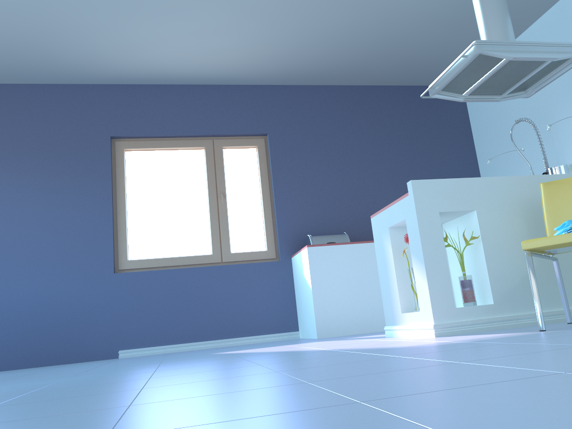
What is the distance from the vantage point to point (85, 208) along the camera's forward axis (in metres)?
4.36

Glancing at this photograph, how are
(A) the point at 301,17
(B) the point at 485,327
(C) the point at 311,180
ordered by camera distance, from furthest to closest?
(C) the point at 311,180 → (A) the point at 301,17 → (B) the point at 485,327

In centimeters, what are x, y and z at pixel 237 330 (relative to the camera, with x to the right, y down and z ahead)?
(-43, 103, 437)

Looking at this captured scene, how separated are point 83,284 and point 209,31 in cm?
236

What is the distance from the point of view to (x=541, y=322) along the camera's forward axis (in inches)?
80.0

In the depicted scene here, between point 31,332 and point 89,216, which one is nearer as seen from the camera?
point 31,332

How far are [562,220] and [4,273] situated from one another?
4.07m

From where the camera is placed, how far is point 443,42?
4.55 m

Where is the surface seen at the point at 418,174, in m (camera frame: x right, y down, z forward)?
(1.37, -0.42, 5.10)

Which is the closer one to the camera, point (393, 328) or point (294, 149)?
point (393, 328)

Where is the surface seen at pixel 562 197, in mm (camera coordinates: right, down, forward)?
(1340, -83, 2402)

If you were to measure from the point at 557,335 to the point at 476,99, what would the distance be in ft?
7.21

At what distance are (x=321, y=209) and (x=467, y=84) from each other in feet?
6.24

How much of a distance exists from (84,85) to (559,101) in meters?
4.20

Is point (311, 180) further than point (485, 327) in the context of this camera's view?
Yes

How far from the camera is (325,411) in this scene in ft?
2.44

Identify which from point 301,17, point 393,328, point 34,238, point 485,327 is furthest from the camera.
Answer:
point 34,238

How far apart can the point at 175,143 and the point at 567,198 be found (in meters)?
3.39

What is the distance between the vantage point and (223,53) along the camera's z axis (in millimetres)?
4345

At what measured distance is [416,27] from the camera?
425cm

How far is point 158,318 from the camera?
14.0ft

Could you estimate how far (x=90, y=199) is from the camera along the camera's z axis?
4.38 meters

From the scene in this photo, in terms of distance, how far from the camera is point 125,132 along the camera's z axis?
4588mm
